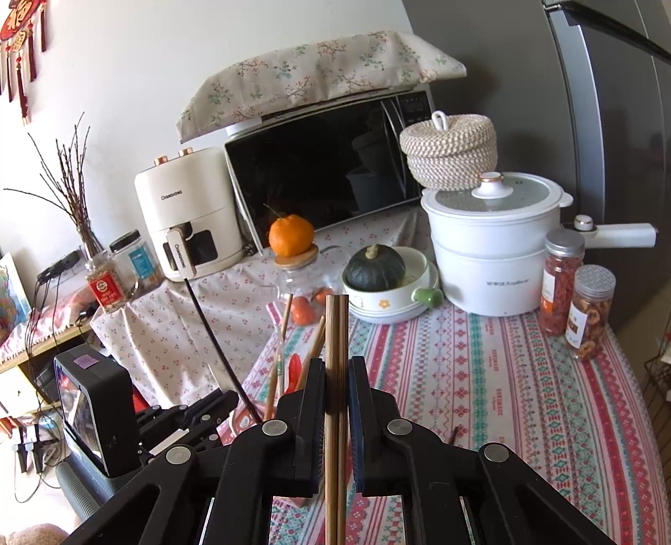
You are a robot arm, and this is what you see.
What's the camera's distance to point (216, 259)? Roughly is fine. Don't use digits.
=> Seventy centimetres.
Find how much deeper point (279, 124) is than point (405, 404) in this image. Roughly is fine. Don't use digits.
=> Eighteen centimetres.
Range to point (195, 211)? Roughly is fine. Don't use digits.
=> Sixty-five centimetres.
does the camera sit more than 16 centimetres from point (591, 364)
=> Yes.
